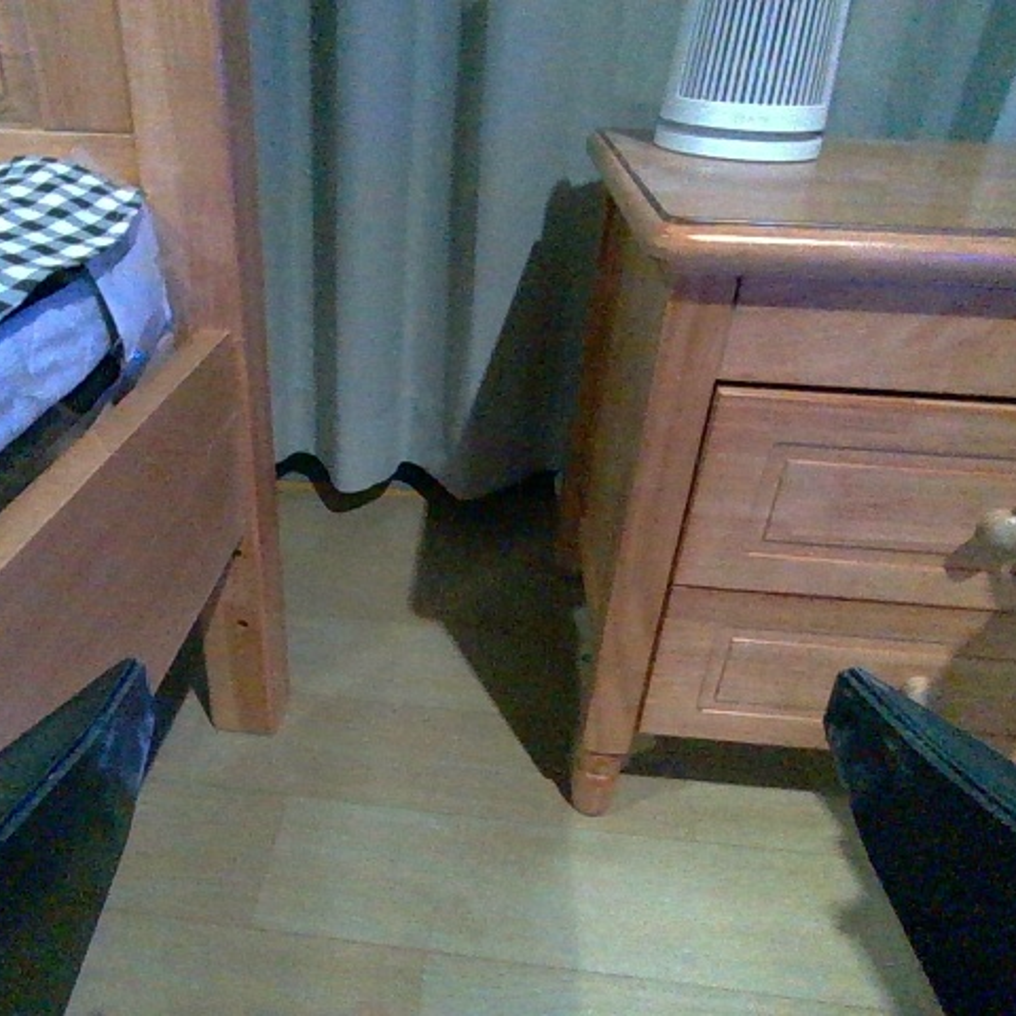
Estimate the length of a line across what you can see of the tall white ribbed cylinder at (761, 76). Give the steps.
True size ≈ 11.8 cm
Endpoints: (673, 58), (831, 91)
Size in pixels = √((831 − 673)² + (91 − 58)²) = 161 px
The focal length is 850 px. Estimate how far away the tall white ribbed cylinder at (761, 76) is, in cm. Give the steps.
Distance from the camera = focal length × true size / size in pixels = 850 × 11.8 / 161 = 62.3 cm
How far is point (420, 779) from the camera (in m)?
0.73
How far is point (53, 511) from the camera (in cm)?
34.7
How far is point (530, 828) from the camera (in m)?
0.69
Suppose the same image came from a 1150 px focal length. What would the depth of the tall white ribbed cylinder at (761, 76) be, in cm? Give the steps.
Distance from the camera = focal length × true size / size in pixels = 1150 × 11.8 / 161 = 84.3 cm
